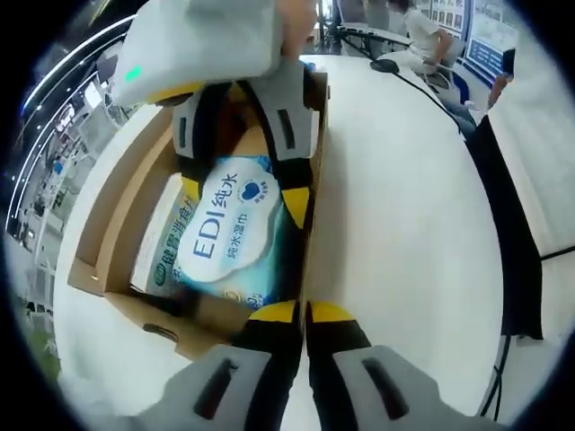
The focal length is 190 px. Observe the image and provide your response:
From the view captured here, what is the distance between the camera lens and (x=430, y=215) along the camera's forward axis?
18.3cm

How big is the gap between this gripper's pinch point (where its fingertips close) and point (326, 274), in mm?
54

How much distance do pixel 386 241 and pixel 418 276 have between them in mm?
51

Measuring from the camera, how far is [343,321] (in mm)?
77

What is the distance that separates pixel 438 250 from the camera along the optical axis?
0.537 ft

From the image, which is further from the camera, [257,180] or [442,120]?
[442,120]

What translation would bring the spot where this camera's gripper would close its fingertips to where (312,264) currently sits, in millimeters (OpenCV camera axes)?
(15, -7, 51)

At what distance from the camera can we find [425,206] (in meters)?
0.190

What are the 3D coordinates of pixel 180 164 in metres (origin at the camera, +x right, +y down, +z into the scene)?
(-0.103, -0.047, 0.136)

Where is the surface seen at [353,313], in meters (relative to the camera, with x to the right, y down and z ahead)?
(0.049, 0.085, 0.150)

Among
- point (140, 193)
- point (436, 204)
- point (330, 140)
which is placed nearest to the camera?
point (140, 193)

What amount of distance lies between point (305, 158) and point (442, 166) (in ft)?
0.762

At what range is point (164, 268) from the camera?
13.0cm

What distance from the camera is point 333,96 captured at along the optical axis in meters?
0.311

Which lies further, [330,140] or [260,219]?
[330,140]

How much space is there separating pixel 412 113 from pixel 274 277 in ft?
1.219

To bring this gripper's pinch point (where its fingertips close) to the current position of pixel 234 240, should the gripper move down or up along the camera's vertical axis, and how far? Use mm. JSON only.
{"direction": "up", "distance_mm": 36}

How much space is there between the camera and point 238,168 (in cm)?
15.4

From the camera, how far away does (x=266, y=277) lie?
11.6 centimetres

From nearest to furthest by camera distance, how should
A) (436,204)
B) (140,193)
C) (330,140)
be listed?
(140,193), (436,204), (330,140)

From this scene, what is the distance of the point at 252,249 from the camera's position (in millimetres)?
118

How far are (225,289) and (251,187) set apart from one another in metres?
0.078

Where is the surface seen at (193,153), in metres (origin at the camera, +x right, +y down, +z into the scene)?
(-0.083, -0.052, 0.128)

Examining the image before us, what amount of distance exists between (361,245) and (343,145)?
14.3 centimetres

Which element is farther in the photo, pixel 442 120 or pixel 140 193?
pixel 442 120

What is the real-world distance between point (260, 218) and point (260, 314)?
0.213 feet

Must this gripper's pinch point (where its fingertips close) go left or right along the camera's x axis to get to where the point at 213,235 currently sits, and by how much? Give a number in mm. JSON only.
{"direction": "left", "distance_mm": 57}
